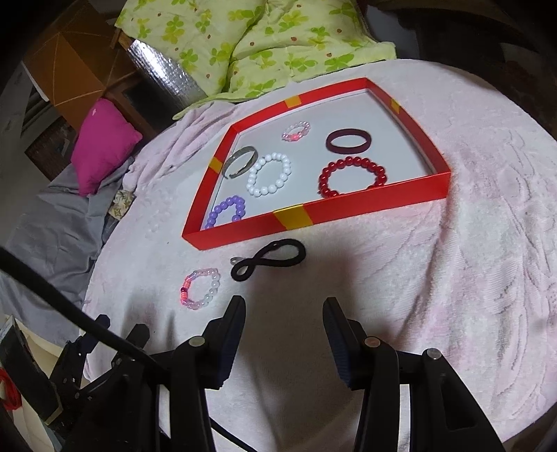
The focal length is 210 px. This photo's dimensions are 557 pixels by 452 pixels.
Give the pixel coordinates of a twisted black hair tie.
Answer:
(268,259)

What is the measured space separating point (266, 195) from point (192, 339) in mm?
180

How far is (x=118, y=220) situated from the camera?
586mm

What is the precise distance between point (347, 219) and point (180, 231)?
0.242 metres

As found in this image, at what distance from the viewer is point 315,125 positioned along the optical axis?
26.7 cm

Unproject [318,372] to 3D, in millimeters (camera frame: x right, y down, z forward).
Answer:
(24, 86, 125)

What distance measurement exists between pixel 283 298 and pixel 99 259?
0.678 meters

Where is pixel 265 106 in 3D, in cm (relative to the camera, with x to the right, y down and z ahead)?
(-4.2, -33.9, 44.3)

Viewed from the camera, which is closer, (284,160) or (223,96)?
(284,160)

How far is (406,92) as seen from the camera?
246mm

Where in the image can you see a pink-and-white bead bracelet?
[201, 289]

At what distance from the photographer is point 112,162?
2.018 ft

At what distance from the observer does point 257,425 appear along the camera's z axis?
0.392ft

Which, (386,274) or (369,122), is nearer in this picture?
(386,274)

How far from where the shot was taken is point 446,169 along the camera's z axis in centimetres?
12.7

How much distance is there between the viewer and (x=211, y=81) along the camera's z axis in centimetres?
64.9

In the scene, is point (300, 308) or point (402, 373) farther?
point (300, 308)

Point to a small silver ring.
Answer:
(235,260)

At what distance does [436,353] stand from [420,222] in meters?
0.112

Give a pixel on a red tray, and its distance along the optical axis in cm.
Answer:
[365, 207], 16.1 cm

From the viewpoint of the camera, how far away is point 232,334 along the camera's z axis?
9.0 cm
